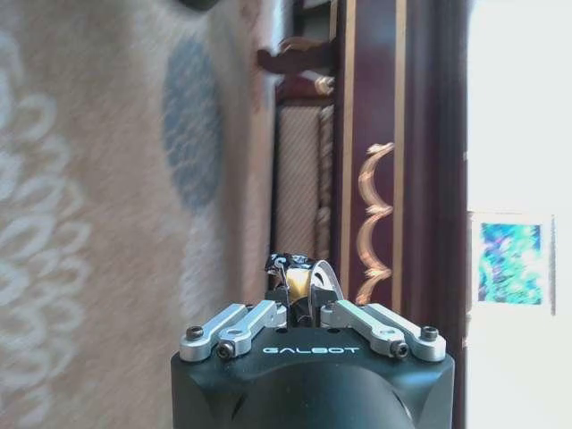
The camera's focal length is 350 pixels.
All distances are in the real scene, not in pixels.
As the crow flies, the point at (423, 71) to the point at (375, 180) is 0.33 m.
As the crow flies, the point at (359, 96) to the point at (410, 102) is 0.14 m.
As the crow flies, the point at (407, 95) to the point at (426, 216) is 0.35 m.
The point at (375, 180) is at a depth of 1.01 m.
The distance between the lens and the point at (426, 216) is 0.97 m.
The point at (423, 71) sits 0.98 m from the camera.
